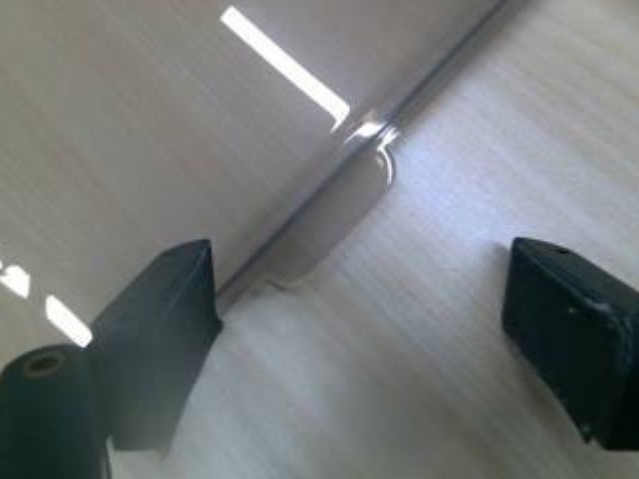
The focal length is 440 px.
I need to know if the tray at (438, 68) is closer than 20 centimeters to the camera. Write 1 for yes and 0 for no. 1
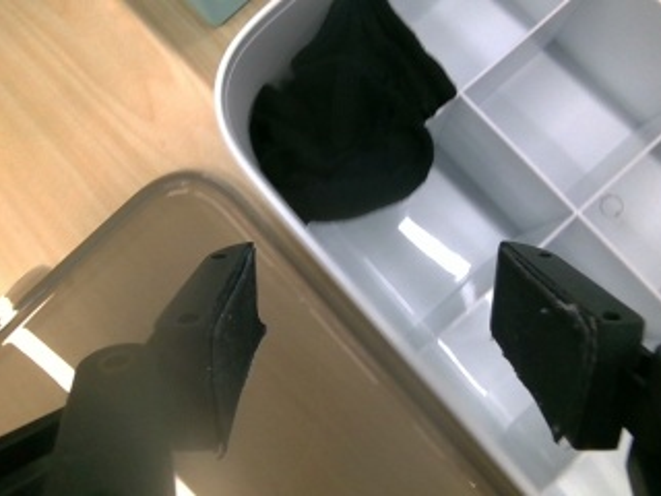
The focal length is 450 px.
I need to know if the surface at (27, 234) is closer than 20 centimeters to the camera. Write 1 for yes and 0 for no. 0
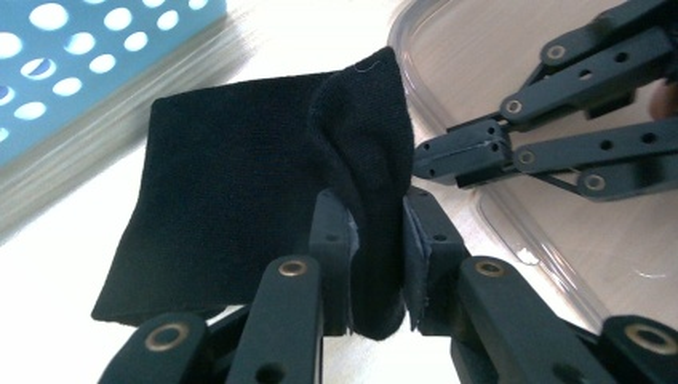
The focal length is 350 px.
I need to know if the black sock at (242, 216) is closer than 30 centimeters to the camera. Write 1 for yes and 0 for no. 1
